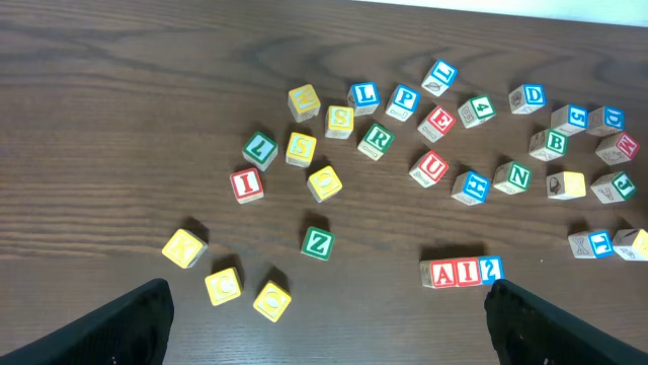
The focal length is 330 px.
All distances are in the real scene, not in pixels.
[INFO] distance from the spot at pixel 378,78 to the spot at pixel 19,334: 19.3 in
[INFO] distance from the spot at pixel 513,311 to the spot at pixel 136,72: 18.0 in
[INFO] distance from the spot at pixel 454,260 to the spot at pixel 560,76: 13.6 in
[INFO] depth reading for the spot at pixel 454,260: 14.9 in
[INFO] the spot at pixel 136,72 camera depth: 15.8 in
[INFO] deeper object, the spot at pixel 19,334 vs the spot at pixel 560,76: The spot at pixel 560,76
